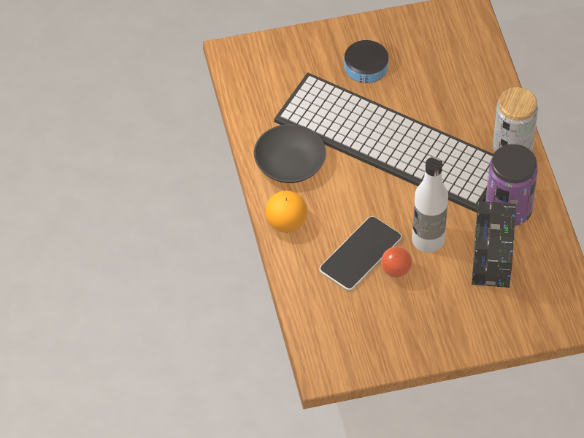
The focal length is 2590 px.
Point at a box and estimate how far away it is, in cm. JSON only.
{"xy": [493, 244], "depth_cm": 466.1}
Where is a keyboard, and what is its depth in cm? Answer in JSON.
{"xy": [387, 139], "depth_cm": 487.8}
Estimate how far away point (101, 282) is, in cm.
551.5
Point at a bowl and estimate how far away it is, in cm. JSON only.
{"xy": [290, 153], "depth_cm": 487.4}
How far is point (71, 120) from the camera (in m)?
5.771
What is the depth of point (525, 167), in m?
4.676
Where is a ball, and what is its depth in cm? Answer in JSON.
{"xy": [396, 262], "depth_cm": 467.2}
